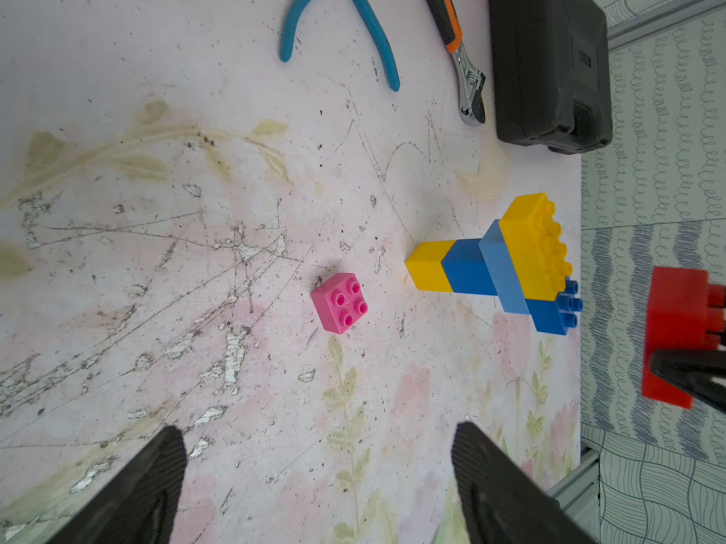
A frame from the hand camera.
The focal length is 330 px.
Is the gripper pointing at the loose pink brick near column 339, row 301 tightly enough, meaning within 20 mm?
no

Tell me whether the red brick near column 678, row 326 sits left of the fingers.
no

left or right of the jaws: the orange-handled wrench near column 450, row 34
right

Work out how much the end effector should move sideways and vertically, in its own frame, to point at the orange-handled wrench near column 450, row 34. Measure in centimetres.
13.7 cm right, then 12.4 cm up

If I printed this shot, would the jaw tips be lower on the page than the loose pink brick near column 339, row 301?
yes

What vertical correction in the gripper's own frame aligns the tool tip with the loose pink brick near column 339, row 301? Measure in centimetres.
4.8 cm down

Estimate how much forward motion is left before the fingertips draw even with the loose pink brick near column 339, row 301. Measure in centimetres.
approx. 13.8 cm

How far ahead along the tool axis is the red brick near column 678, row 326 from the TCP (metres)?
approx. 0.061 m

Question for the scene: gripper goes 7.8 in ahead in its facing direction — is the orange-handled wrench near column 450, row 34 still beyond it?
yes

